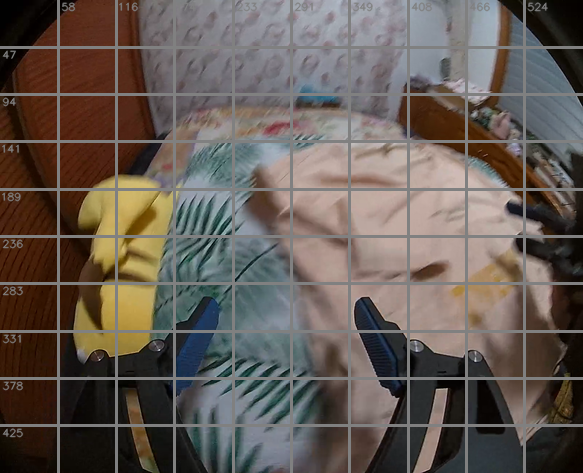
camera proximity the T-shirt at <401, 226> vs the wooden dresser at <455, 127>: the T-shirt
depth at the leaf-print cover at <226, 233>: 19.8 cm
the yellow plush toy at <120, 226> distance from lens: 26.9 cm
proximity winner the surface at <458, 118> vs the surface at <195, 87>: the surface at <458, 118>
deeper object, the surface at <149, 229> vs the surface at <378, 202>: the surface at <149, 229>
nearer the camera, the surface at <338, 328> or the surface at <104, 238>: the surface at <338, 328>
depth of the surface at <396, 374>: 6.2 cm
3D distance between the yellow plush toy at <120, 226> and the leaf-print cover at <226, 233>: 20.5 cm
